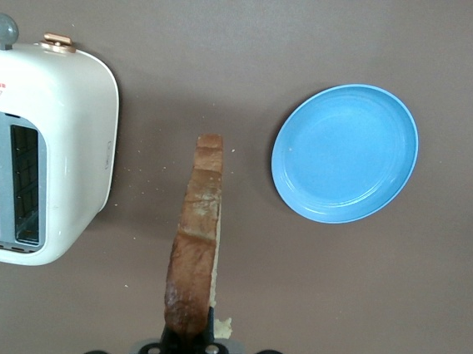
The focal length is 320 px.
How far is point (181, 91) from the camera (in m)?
0.43
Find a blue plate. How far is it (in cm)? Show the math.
Location: (346, 149)
Endpoints: (291, 207), (399, 100)
Apparent size = √((399 − 291)² + (207 − 100)²) = 152 px
Real size ≈ 19.8 cm
Depth = focal length × real size ÷ apparent size = 320 × 19.8 ÷ 152 = 41.7 cm
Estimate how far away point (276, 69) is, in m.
0.42
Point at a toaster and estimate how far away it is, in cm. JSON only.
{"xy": [31, 110], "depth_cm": 28.2}
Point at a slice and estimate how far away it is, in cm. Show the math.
Location: (192, 269)
Endpoints: (176, 235), (218, 238)
Apparent size = √((218 − 176)² + (238 − 235)²) = 42 px
Real size ≈ 1.7 cm
Depth = focal length × real size ÷ apparent size = 320 × 1.7 ÷ 42 = 13.0 cm
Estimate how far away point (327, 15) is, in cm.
39.3
